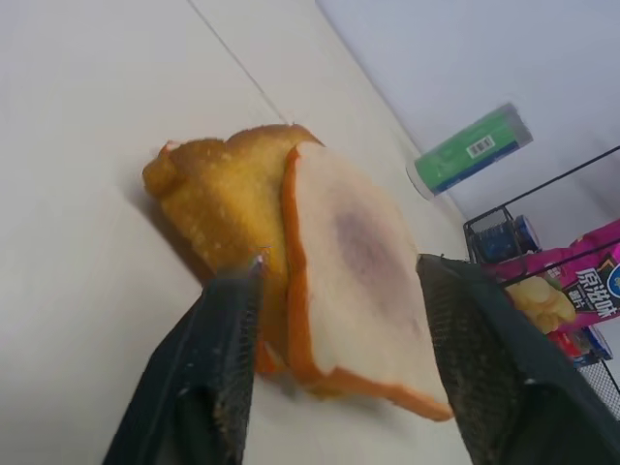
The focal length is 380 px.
Distance of the surface at (297,225) from camera < 8 cm? No
Give me the depth of the golden toasted slice at pixel (218,193). Use cm. Tell me briefly. I'd say 13.8 cm.
Depth estimate for the surface at (496,268), please. Use cm. Tell me briefly. Roughly 53.7 cm from the viewpoint.
Taking the surface at (588,289) as the reference, how far behind it is the surface at (338,26) in depth, in cm? Tell me briefly. About 13.6 cm further away.
the depth at the surface at (471,66), in cm? Tell me briefly. Approximately 57.8 cm.
Which of the surface at (135,223) and the surface at (387,94) is at the greater distance from the camera? Tell me briefly. That would be the surface at (387,94).
what is distance between the surface at (588,289) and the golden toasted slice at pixel (218,193)
Use cm. Tell me briefly. My estimate is 50.3 cm.
Give me the direct distance from the surface at (338,26) to the surface at (135,223). Use cm. Tell me briefly. The distance is about 57.1 cm.
